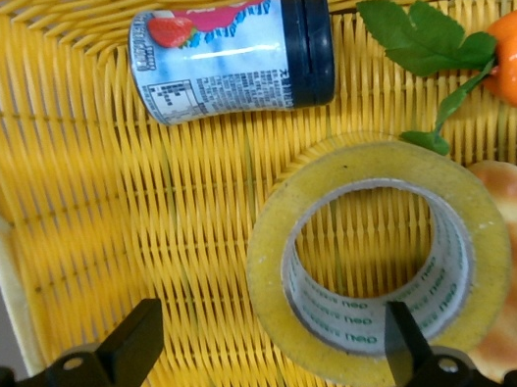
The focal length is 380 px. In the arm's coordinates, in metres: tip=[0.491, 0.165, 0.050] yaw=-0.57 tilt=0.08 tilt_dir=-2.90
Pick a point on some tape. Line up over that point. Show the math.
Tape: pixel (330, 331)
Where the gripper would land: (278, 308)
Error right in the image ≈ 0.024 m
Error up in the image ≈ -0.017 m
Image right, in the arm's axes = (cos(yaw), sin(yaw)) = (cos(-0.57), sin(-0.57)) = (0.842, -0.540)
Image up, in the arm's axes = (-sin(yaw), cos(yaw)) = (0.540, 0.842)
Move = error right · image right + error up · image up = 0.024 · (0.842, -0.540) + (-0.017) · (0.540, 0.842) = (0.011, -0.027) m
Target = tip + move = (0.491, 0.165) + (0.011, -0.027) = (0.502, 0.138) m
Distance to move = √(0.011² + (-0.027)²) = 0.029 m
Lined up to begin with (within 0.02 m)? 0.029 ≥ 0.02, so no
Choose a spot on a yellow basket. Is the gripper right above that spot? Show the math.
Yellow basket: pixel (122, 209)
Where the gripper would land: (278, 308)
Error right in the image ≈ -0.091 m
Error up in the image ≈ 0.032 m
Image right, in the arm's axes = (cos(yaw), sin(yaw)) = (cos(-0.57), sin(-0.57)) = (0.842, -0.540)
Image up, in the arm's axes = (-sin(yaw), cos(yaw)) = (0.540, 0.842)
Move = error right · image right + error up · image up = -0.091 · (0.842, -0.540) + 0.032 · (0.540, 0.842) = (-0.059, 0.076) m
Target = tip + move = (0.491, 0.165) + (-0.059, 0.076) = (0.432, 0.241) m
Distance to move = √((-0.059)² + 0.076²) = 0.096 m
Lined up (within 0.02 m)? 0.096 ≥ 0.02, so no
